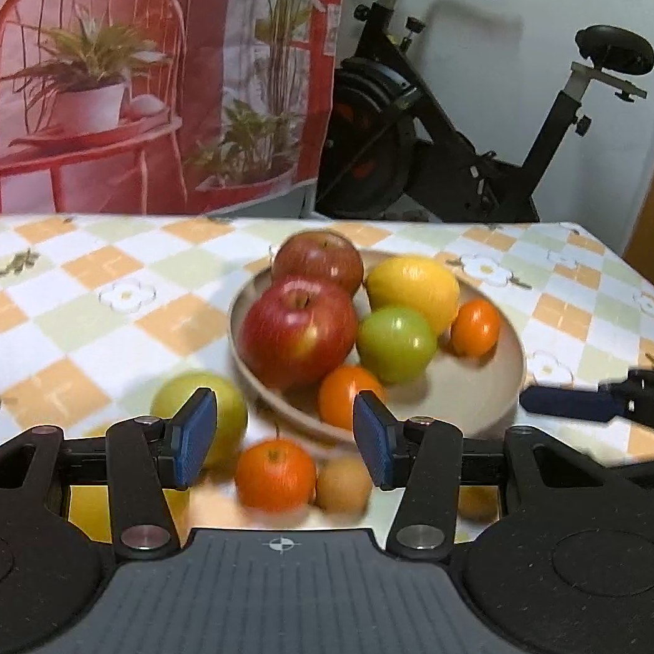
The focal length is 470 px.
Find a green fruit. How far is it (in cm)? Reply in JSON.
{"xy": [397, 342], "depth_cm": 25.4}
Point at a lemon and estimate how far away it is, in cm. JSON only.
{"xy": [418, 283], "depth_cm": 28.7}
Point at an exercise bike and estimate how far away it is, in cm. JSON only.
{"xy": [373, 161], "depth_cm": 132.2}
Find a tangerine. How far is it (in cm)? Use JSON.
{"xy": [276, 474], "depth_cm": 19.4}
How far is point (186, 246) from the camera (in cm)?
41.1
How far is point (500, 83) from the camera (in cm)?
121.4
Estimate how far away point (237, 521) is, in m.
0.20
